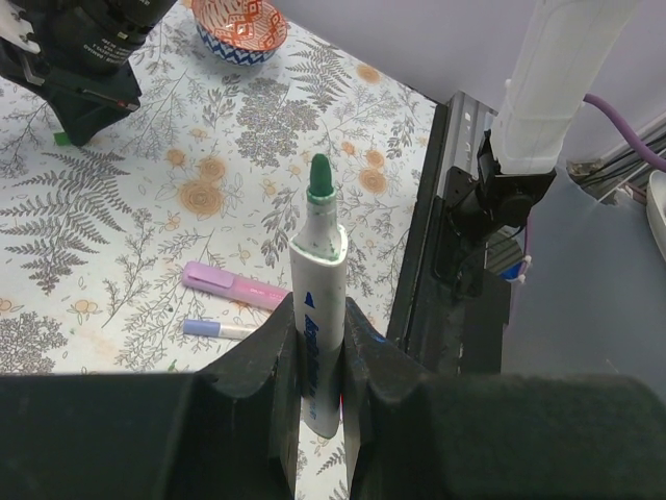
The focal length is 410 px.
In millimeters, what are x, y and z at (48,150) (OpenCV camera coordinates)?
(-265, -99, 386)

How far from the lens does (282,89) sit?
21.54 inches

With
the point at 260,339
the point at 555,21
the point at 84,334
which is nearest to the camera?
the point at 260,339

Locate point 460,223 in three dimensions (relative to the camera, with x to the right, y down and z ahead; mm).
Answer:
(172, -39, 519)

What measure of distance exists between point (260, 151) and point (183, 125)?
9.0 cm

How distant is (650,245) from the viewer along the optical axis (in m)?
0.706

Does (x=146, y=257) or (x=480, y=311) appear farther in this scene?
(x=480, y=311)

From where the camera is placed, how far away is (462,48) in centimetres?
64.3

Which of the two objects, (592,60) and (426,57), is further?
(426,57)

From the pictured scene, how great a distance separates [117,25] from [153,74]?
203 millimetres

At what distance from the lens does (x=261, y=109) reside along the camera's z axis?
515 millimetres

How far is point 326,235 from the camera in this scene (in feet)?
0.274

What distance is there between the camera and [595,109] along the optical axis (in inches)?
25.82

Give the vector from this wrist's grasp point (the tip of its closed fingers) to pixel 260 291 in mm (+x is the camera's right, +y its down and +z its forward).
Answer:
(-59, 17, 235)

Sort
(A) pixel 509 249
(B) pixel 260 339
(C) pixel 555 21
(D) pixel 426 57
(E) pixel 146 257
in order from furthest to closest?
1. (D) pixel 426 57
2. (A) pixel 509 249
3. (E) pixel 146 257
4. (C) pixel 555 21
5. (B) pixel 260 339

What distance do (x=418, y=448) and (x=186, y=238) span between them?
388 millimetres

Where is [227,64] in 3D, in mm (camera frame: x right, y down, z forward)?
(-128, -248, 531)

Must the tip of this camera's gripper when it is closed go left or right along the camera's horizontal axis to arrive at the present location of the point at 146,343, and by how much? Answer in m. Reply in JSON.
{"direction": "left", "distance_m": 0.148}

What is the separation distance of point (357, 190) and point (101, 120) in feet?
0.939

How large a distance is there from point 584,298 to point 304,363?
23.54 inches

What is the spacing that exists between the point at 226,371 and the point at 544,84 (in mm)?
361

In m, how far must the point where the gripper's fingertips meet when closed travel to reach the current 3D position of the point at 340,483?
0.264

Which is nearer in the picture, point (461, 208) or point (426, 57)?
point (461, 208)

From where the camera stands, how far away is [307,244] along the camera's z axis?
0.280 ft

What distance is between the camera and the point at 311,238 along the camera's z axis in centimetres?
8.4

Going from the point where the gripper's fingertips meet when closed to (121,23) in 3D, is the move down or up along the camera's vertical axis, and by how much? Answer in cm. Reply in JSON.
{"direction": "up", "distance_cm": 18.2}

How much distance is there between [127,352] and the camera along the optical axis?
331mm
